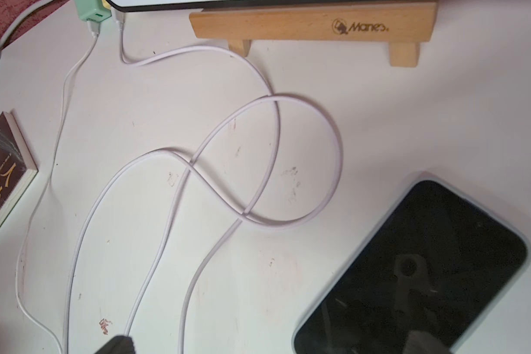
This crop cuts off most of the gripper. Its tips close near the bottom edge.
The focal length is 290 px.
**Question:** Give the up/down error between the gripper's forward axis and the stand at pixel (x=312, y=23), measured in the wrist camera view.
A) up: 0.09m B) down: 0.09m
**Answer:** A)

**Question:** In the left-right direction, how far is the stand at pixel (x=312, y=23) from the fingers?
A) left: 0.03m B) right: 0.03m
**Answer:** B)

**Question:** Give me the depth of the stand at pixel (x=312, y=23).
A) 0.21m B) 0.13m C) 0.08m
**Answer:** A)

